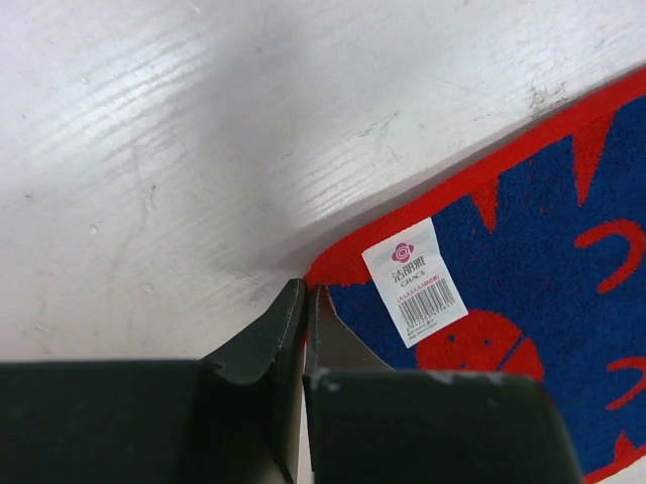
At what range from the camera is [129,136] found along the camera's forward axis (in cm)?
12.9

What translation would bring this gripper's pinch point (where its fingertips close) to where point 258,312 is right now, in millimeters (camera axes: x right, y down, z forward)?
(-21, 10, 17)

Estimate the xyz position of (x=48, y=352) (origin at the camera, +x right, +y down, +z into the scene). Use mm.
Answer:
(-110, 43, 158)

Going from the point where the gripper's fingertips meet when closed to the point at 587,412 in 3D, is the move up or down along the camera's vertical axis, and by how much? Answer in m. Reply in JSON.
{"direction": "down", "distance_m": 0.078}

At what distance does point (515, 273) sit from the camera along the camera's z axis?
0.17 m

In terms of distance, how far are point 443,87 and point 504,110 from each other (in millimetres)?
26

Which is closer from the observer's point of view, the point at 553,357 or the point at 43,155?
the point at 43,155

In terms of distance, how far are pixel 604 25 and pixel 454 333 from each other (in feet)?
0.43

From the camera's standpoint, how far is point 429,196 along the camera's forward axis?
153 mm

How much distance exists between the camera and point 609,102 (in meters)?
0.15

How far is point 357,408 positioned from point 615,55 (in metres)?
0.17

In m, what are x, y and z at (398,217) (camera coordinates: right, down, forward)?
(0.030, -0.011, 0.155)

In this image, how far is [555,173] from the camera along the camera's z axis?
0.16 metres

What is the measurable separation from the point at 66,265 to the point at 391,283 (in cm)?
12.4

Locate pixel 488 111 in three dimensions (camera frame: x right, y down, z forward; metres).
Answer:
(0.062, -0.050, 0.145)

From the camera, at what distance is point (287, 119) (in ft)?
0.44

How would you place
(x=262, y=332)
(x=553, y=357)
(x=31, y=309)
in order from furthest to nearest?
(x=553, y=357) > (x=31, y=309) > (x=262, y=332)

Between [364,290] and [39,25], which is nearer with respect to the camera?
[39,25]

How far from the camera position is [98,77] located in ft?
0.39

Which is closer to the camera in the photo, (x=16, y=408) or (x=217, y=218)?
(x=16, y=408)

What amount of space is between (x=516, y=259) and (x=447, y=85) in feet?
0.26

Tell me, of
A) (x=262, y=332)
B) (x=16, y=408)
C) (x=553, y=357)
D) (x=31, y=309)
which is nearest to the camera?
(x=16, y=408)

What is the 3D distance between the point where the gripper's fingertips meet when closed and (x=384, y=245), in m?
0.04

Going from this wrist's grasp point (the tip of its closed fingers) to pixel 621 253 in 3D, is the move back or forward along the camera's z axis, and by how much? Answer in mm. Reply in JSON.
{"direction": "forward", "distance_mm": 29}

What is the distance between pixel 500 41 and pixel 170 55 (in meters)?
0.11

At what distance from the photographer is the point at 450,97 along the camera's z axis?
0.462 feet

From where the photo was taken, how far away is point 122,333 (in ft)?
0.53
